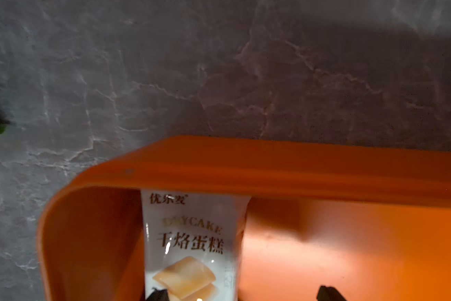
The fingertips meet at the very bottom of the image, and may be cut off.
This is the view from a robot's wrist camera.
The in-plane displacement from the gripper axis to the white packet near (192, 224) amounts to 2 cm left and 2 cm up.
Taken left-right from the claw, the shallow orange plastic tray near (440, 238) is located 9 cm right.
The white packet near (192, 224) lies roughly 4 cm from the fingertips.
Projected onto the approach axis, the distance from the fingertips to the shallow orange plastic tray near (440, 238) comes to 2 cm.
